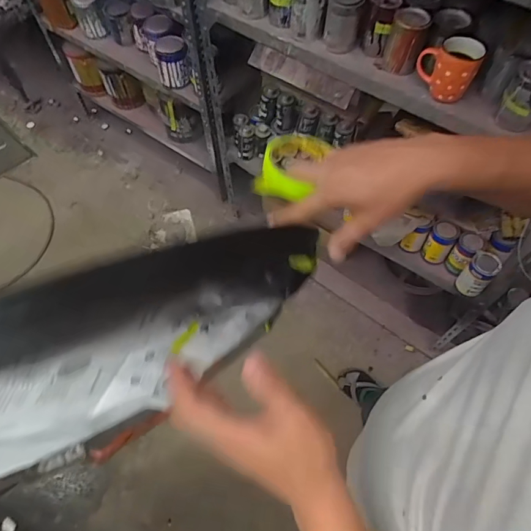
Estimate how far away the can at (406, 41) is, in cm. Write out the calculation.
Opposite edges: (416, 7), (394, 74)
Actual size: about 14.8 cm
Size in the image = sqrt((416 - 394)^2 + (74 - 7)^2) = 71 px
Focal length: about 420 px
Distance from the camera = focal length * actual size / size in the image = 420 * 14.8 / 71 = 87.5 cm
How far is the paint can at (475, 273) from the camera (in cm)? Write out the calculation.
Opposite edges: (494, 254), (461, 294)
Actual size: about 14.4 cm
Size in the image = sqrt((494 - 461)^2 + (294 - 254)^2) = 52 px
Distance from the camera = focal length * actual size / size in the image = 420 * 14.4 / 52 = 116.3 cm
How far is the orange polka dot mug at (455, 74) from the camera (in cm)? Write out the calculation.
Opposite edges: (415, 63), (482, 63)
Actual size: about 13.2 cm
Size in the image = 482 - 415 = 67 px
Distance from the camera = focal length * actual size / size in the image = 420 * 13.2 / 67 = 82.7 cm
